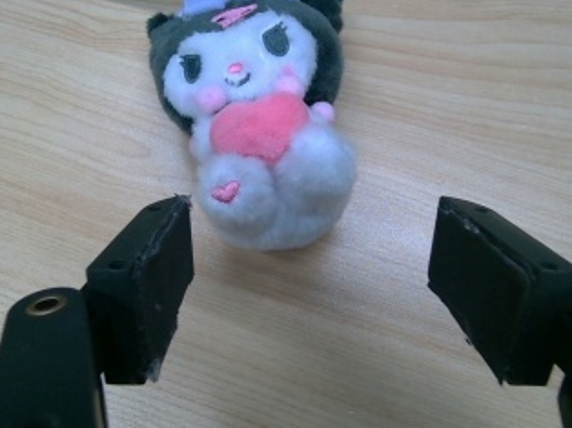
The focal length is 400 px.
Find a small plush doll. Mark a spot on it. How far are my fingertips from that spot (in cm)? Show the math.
Where the fingertips would meet: pixel (311, 232), depth ~ 11.2 cm
Small plush doll: pixel (265, 128), depth ~ 11.6 cm
Ahead = object depth - fingertip depth = 11.6 - 11.2 = 0.4 cm
Right of the fingertips ~ -1.3 cm
Down from the fingertips ~ -3.0 cm
Distance = sqrt(ahead**2 + right**2 + down**2) = sqrt(0.4**2 + (-1.3)**2 + (-3.0)**2) = 3.3 cm
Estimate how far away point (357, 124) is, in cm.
17.9
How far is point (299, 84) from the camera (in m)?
0.131
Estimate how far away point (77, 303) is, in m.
0.066
